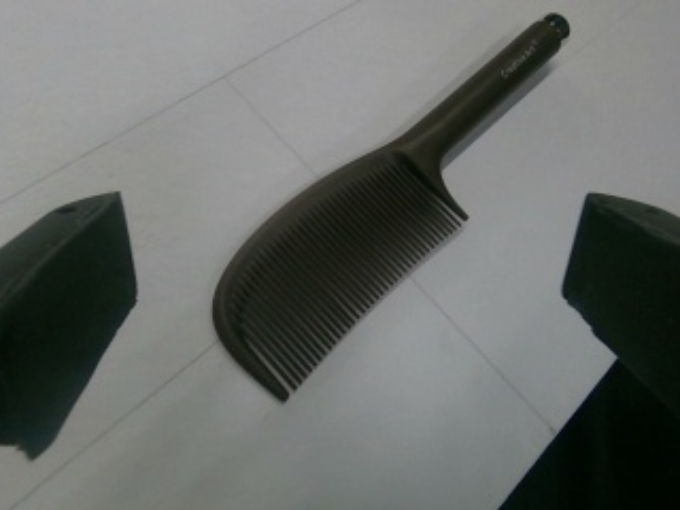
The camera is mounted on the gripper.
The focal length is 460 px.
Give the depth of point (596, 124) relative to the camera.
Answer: The depth is 23.2cm.
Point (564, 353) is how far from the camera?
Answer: Estimated at 18.8cm.
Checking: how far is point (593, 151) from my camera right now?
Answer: Estimated at 22.6cm.
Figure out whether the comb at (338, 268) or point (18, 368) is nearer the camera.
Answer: Point (18, 368) is nearer.
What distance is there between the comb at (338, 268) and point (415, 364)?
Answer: Approximately 4.6cm.
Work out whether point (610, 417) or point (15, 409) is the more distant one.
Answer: Looks like point (610, 417).
